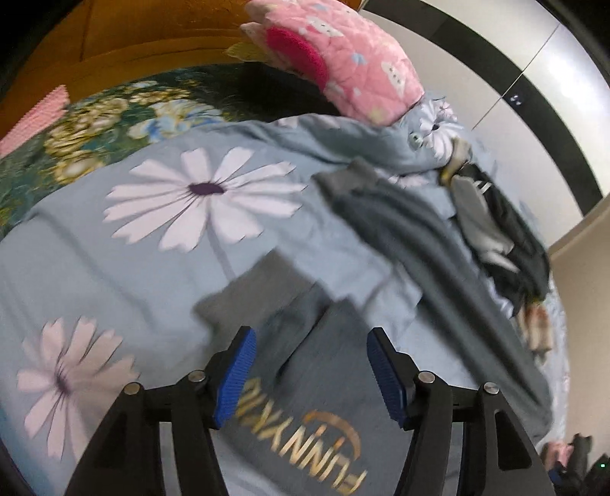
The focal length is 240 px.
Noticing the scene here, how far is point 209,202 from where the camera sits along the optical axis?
0.804 ft

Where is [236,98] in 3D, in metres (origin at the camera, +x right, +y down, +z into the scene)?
(-0.177, -0.412, 0.445)

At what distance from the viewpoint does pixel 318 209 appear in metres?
0.298

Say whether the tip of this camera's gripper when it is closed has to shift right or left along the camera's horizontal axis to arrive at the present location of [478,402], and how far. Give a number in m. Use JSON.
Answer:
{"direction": "right", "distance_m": 0.060}

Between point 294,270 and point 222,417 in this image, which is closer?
point 222,417

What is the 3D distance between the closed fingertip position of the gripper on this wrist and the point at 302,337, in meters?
0.066

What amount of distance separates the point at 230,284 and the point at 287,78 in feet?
1.645

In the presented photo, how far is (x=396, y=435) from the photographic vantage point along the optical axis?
18.5 centimetres

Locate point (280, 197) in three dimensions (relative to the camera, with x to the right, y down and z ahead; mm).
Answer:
(-36, -89, 288)

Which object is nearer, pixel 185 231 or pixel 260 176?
pixel 185 231

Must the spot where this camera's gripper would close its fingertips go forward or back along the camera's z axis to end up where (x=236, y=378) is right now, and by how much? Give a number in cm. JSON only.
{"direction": "back", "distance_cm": 4.9}

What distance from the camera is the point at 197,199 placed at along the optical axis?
0.788 feet

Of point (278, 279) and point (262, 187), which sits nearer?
point (278, 279)

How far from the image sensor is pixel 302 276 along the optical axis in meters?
0.231

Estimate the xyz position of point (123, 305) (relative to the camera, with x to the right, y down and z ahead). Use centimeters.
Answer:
(-16.0, 3.3, 15.5)

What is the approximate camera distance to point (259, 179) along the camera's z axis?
0.953 feet

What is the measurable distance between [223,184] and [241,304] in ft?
0.517

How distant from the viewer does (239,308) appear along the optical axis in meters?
0.196

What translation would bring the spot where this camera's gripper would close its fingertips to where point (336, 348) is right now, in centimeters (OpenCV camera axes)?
(2.4, 3.7, 6.8)

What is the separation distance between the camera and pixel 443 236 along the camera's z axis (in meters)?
0.302

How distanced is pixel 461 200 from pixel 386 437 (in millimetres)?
434

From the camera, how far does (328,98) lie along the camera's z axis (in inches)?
13.13

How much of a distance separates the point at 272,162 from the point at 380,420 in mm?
350

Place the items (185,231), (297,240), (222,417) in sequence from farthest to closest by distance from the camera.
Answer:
(297,240) > (185,231) > (222,417)

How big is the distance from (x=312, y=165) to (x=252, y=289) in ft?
0.760

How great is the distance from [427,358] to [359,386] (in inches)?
4.23

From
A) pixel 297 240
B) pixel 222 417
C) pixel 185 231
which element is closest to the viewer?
pixel 222 417
